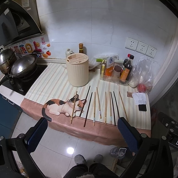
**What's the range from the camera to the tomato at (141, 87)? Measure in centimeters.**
Roughly 57.1 centimetres.

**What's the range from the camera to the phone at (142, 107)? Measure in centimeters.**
Roughly 52.8 centimetres.

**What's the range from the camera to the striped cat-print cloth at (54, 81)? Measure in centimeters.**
Roughly 62.9 centimetres.

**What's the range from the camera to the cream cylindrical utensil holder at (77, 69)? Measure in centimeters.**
Roughly 49.0 centimetres.

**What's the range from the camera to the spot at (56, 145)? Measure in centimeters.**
Roughly 92.3 centimetres.

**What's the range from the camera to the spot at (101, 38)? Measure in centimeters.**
Roughly 52.8 centimetres.

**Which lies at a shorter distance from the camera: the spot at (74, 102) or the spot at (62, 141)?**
The spot at (74, 102).

